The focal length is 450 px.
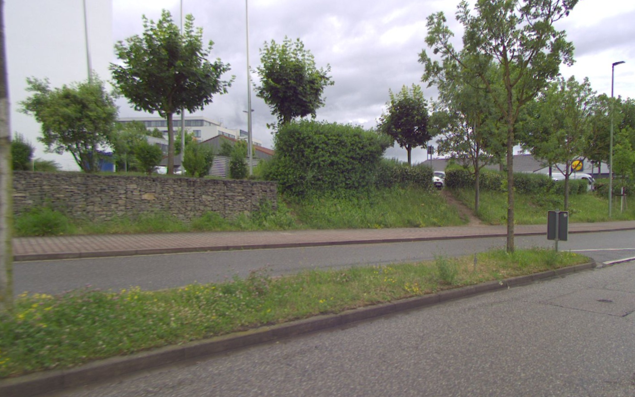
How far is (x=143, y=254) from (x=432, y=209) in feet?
48.1

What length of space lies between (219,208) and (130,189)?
2.76 meters

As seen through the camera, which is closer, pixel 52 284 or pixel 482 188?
pixel 52 284

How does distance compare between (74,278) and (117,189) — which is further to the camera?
(117,189)

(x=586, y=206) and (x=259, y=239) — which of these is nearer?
(x=259, y=239)

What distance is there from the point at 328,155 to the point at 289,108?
267 centimetres

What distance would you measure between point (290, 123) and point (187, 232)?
673 centimetres

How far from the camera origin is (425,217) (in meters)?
19.6

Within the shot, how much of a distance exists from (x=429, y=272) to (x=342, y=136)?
10788 mm

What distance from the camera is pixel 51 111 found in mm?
12381

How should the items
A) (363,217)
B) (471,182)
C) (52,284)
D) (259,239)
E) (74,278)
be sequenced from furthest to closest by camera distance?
(471,182) > (363,217) > (259,239) > (74,278) > (52,284)

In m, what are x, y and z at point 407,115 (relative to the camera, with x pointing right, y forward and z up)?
(4.63, 22.70, 4.09)

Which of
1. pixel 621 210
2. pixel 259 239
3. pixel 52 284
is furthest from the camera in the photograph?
pixel 621 210

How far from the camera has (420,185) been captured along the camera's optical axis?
22841 millimetres

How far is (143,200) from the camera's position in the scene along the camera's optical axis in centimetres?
1338

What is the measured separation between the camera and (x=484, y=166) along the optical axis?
26.3 metres

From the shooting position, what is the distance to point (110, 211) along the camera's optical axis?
42.0 ft

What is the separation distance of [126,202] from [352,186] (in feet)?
29.2

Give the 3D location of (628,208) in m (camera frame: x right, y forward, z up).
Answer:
(23.70, 32.57, -0.70)

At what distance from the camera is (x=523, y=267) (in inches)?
352

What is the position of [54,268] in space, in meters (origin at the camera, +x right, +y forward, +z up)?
(-4.26, 7.52, -1.09)

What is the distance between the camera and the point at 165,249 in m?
9.71

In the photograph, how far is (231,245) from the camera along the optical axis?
10.6m
